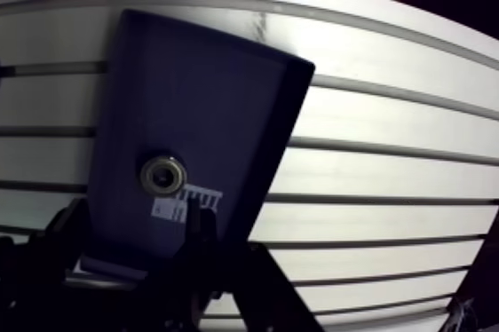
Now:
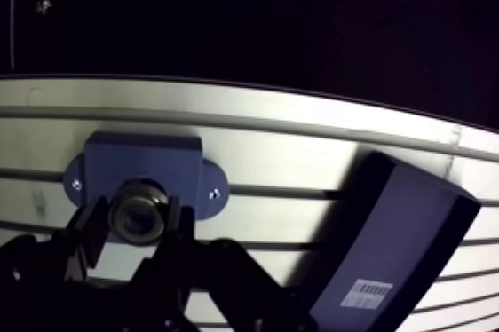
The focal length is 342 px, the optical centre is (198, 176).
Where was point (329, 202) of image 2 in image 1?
[94, 76]
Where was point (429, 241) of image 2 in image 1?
[259, 130]
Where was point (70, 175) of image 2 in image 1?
out of view
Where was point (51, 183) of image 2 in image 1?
out of view
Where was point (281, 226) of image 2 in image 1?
[50, 107]
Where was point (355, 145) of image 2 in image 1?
[109, 8]
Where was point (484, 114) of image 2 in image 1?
out of view
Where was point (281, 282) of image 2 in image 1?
[73, 178]
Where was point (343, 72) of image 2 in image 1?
out of view
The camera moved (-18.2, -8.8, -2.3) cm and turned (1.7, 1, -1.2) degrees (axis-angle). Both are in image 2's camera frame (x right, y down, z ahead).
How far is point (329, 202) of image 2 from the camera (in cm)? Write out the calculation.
Same point in image 1: (94, 76)
Lens distortion: too large to triangulate
Depth ≈ 25.5 cm
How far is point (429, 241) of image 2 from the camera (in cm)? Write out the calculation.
Same point in image 1: (259, 130)
Lens distortion: too large to triangulate
Depth ≈ 26.8 cm
